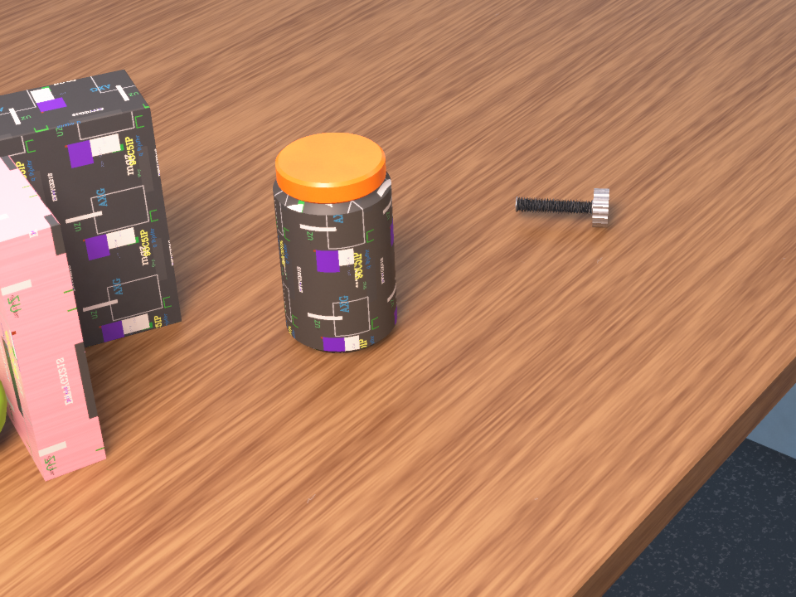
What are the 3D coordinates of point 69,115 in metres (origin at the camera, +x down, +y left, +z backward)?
(-0.113, 0.204, -0.901)

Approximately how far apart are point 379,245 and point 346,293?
3.8 cm

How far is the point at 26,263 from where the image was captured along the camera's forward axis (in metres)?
0.79

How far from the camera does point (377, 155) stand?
0.92 metres

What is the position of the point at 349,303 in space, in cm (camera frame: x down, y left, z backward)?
(0.3, 3.1, -93.6)

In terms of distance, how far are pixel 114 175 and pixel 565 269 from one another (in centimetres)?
32.6

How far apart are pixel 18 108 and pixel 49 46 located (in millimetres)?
500

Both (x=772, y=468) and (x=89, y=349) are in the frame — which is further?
(x=772, y=468)

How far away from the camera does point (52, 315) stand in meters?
0.81

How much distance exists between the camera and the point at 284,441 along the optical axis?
89.2 centimetres

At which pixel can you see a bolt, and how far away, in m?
(571,206), 1.077 m

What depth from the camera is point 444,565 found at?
80.0cm

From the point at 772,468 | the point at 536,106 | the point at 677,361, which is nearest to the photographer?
the point at 677,361

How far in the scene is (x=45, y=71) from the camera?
134.1 cm

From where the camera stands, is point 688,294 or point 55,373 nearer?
point 55,373

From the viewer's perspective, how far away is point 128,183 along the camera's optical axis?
0.93 metres

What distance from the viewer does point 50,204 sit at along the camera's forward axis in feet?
3.00

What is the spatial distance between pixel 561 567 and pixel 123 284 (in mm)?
357
